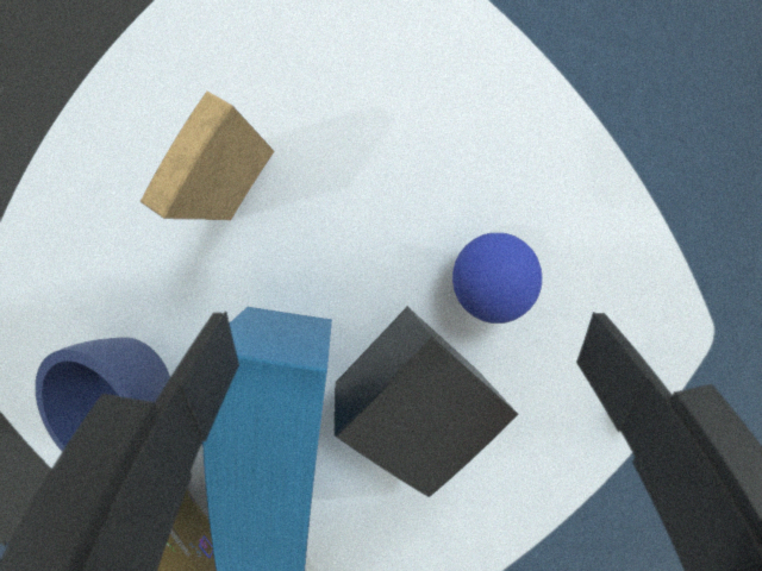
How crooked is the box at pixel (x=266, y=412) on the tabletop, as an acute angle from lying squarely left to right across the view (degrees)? 81 deg
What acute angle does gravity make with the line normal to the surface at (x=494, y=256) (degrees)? 43 deg
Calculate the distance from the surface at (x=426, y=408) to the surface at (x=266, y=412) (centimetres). 5.7cm
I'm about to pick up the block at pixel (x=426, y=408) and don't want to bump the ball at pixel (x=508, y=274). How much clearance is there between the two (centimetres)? 1.6cm
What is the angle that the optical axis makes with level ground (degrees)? 79 deg
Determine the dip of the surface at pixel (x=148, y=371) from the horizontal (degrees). 79 deg
